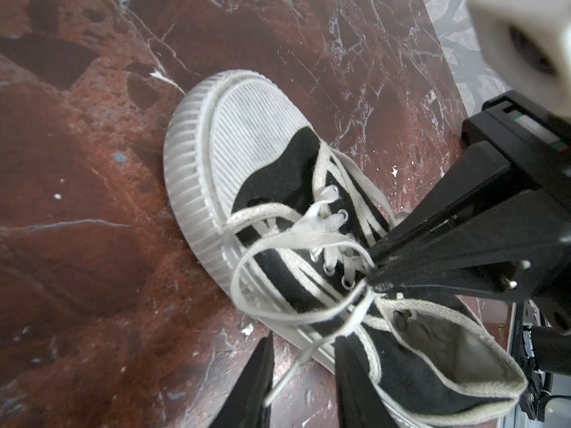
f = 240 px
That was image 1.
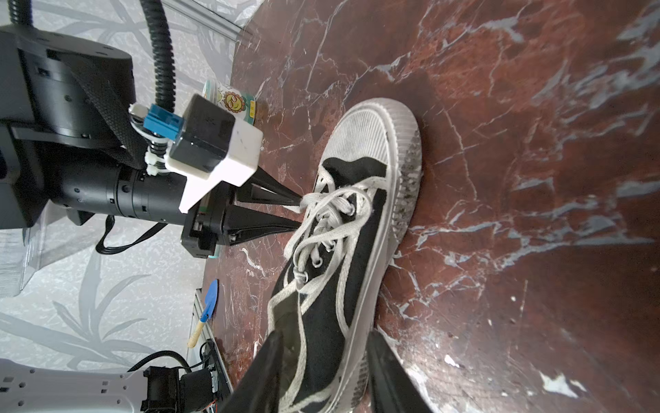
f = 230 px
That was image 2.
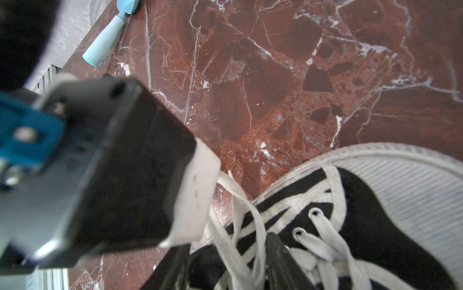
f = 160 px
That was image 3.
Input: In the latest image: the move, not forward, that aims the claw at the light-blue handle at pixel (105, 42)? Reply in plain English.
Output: Getting the TCP in line with the light-blue handle at pixel (105, 42) takes 0.229 metres left and 0.113 metres up.
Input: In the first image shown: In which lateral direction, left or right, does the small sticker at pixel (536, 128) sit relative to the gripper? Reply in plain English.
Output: To grasp the small sticker at pixel (536, 128), the jaws have to slide right.
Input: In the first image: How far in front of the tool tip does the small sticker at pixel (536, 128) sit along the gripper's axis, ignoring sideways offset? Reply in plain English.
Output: Looking down the gripper's axis, the fingertips are behind the small sticker at pixel (536, 128) by 0.049 metres.
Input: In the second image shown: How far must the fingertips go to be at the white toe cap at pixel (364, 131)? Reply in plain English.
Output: Distance from the fingertips to the white toe cap at pixel (364, 131): 0.133 metres.
